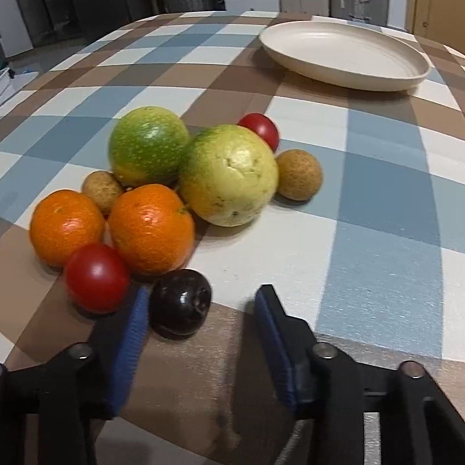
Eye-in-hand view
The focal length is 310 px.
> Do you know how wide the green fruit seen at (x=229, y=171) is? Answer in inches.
1.7 in
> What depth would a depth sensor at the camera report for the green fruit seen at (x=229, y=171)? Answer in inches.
5.0 in
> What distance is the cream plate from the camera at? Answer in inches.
11.7 in
